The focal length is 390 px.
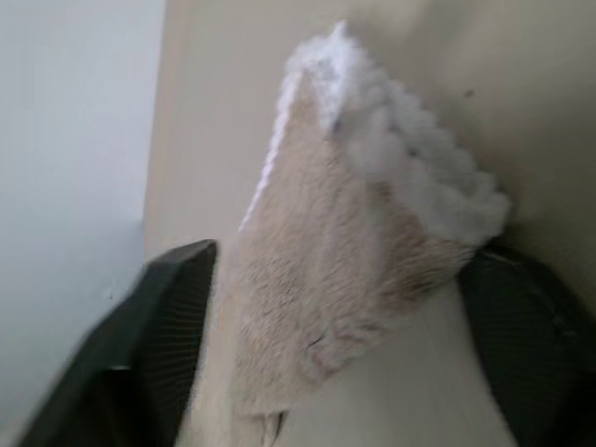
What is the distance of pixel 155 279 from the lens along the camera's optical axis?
0.072m

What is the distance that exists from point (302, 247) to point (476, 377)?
0.057 meters

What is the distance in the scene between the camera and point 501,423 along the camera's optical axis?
0.082 meters

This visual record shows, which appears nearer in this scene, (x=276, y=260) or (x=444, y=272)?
(x=444, y=272)

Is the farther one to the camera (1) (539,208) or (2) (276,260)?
(2) (276,260)

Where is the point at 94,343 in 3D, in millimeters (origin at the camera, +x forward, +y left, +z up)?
(62, 32, -19)

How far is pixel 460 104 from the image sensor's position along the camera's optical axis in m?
0.086

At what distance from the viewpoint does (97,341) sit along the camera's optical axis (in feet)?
0.204

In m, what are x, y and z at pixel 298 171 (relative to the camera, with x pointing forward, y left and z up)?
(0.123, 0.000, 0.017)

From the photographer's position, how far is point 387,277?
0.085 metres

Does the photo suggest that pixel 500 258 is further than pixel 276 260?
No

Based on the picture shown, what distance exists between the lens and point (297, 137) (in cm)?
12.5

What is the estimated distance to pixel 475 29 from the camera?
85 millimetres

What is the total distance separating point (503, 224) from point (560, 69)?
30 millimetres

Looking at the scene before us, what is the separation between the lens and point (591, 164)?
6.9 cm

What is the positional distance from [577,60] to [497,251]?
0.037m

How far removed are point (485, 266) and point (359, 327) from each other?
0.031 m

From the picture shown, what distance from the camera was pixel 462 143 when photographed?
82 millimetres

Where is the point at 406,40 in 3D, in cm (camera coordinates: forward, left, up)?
(9.8, -2.7, 4.6)
